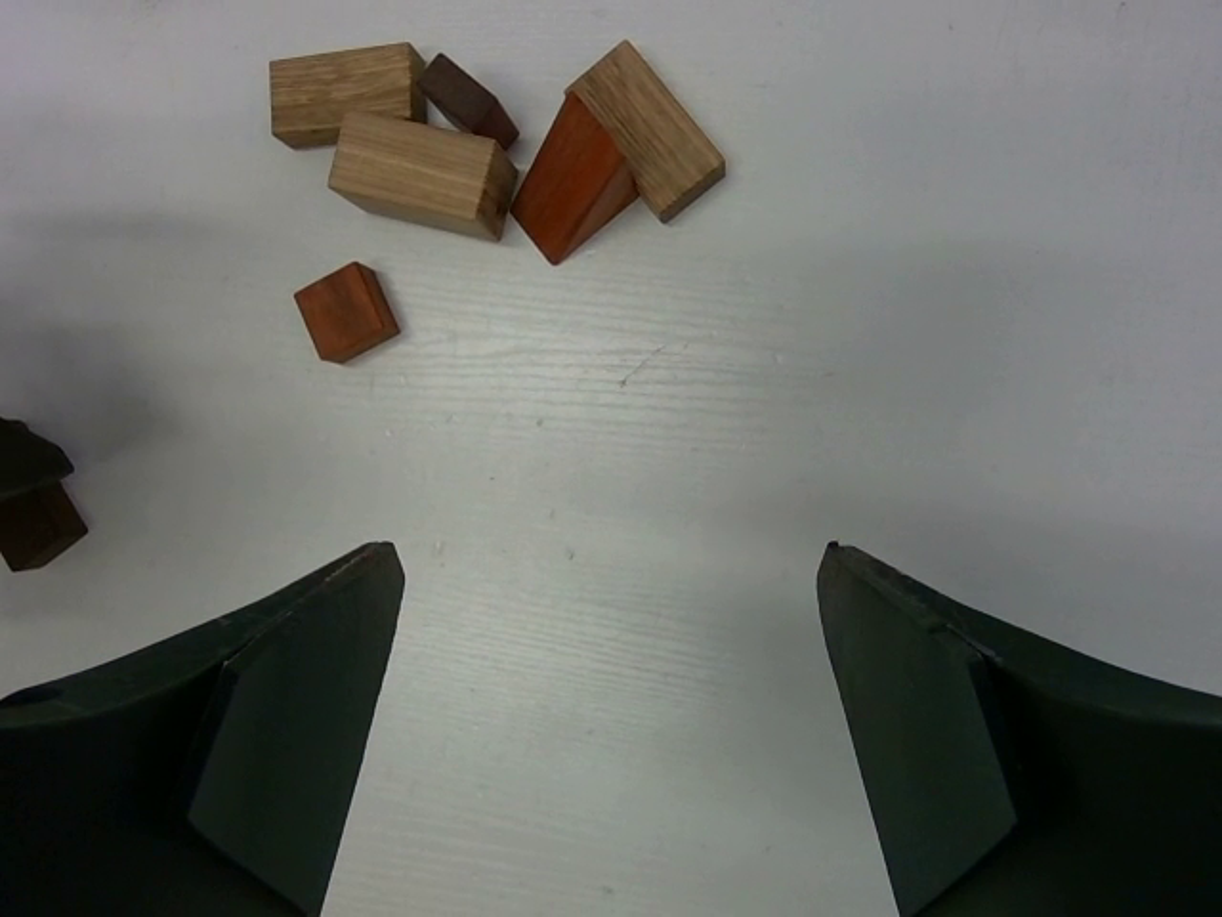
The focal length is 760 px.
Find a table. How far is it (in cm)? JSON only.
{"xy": [764, 423], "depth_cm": 27.5}
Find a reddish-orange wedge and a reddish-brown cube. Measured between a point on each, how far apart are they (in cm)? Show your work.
Reddish-orange wedge: pixel (569, 182), depth ≈ 26.3 cm
Reddish-brown cube: pixel (346, 312), depth ≈ 28.6 cm
Offset across the image ≈ 9.5 cm
Depth offset = 28.6 − 26.3 = 2.3 cm
Total distance = √(offset across the image² + depth offset²) = √(9.5² + 2.3²) = 9.8 cm
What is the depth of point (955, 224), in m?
0.27
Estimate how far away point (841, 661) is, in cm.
13.3
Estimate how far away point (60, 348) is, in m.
0.32
